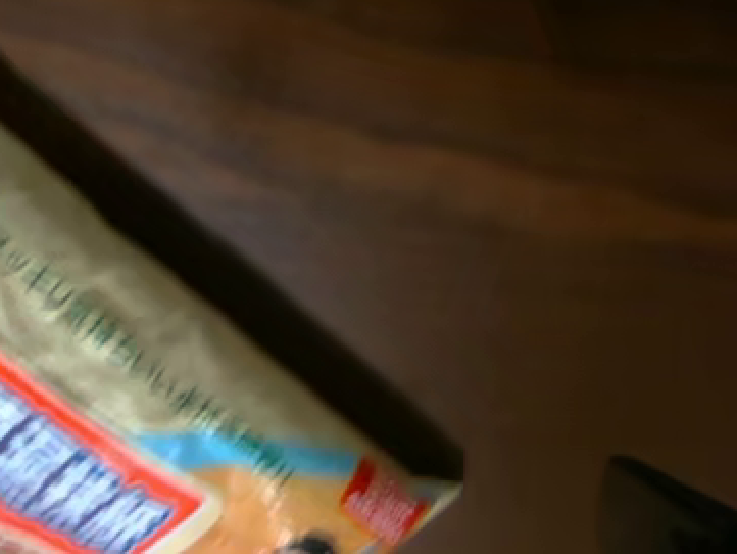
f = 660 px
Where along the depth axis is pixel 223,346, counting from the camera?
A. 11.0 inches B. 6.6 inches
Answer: B
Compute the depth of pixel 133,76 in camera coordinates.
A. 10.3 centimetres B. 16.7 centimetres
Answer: B
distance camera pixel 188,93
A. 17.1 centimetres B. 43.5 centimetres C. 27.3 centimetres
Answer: A
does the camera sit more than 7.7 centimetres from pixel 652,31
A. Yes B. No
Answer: A
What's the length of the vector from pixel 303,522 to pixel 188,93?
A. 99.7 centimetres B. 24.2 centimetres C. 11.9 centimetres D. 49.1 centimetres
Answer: C
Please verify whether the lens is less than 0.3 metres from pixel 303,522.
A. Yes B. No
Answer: A
